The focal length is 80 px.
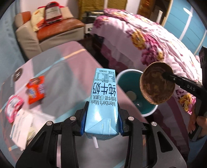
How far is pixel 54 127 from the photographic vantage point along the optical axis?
2.47 inches

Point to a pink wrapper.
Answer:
[13, 110]

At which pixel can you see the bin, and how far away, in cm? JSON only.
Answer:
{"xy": [124, 80], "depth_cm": 40.7}

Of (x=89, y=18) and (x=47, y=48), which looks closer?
(x=47, y=48)

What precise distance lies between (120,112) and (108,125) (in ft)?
0.073

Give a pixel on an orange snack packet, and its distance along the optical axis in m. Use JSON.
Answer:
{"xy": [36, 89], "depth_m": 0.175}

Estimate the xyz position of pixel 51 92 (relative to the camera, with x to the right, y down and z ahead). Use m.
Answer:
(-0.159, 0.027, 0.215)

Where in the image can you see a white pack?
[21, 127]

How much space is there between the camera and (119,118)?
0.081m

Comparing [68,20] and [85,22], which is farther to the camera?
[85,22]

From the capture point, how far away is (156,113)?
47.1 cm

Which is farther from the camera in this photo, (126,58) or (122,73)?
(126,58)

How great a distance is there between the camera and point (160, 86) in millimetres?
173

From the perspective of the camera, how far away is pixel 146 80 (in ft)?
0.598

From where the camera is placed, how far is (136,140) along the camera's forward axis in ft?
0.154

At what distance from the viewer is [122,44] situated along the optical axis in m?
0.462

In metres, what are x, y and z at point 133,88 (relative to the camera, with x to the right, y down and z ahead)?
(0.202, 0.029, 0.474)

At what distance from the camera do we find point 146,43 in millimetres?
346

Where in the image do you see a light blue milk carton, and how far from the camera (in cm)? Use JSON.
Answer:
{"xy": [103, 102], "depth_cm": 9.9}

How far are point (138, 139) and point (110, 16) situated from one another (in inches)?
33.05

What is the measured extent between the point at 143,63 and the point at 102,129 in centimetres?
42.9

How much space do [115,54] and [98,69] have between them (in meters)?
0.479

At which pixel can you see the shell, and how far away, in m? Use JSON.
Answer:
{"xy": [157, 83], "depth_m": 0.177}
